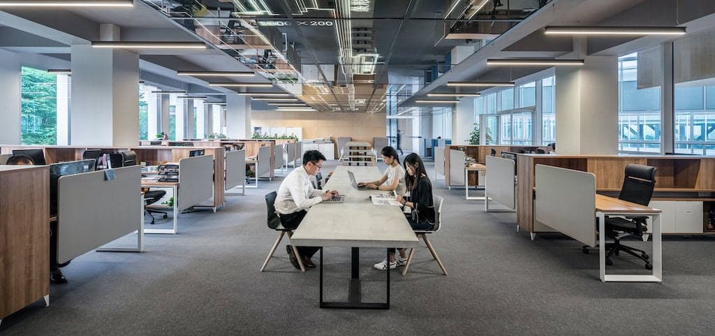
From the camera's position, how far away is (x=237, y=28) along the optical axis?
7.13 m

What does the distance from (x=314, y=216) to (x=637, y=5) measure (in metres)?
6.57

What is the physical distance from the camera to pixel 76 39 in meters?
7.68

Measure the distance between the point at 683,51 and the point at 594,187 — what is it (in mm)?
5915

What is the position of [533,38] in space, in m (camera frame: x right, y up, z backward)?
(3.67, 2.69, -8.66)

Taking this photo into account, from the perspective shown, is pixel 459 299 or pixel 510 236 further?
pixel 510 236

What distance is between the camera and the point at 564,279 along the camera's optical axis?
402cm

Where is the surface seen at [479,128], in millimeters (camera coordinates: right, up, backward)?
(5410, 1736, -18484)

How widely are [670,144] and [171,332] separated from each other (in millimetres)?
9210

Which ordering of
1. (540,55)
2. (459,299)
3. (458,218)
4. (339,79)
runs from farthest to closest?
(339,79) > (540,55) > (458,218) > (459,299)

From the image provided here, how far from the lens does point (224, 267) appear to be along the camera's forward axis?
4375 millimetres

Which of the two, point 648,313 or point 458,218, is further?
point 458,218

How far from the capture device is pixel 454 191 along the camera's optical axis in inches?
417

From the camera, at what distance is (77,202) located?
367cm

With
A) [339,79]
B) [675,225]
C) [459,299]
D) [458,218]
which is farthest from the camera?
[339,79]

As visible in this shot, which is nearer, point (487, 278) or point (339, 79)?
point (487, 278)

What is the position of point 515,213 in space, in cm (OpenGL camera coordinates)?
(290, -83, -764)

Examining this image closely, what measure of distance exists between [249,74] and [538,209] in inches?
286

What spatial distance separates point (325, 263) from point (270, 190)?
6.39m

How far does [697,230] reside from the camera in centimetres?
557

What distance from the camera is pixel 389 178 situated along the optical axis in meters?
5.61

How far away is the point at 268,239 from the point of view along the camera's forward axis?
5.58 meters

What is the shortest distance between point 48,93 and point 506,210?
525 inches
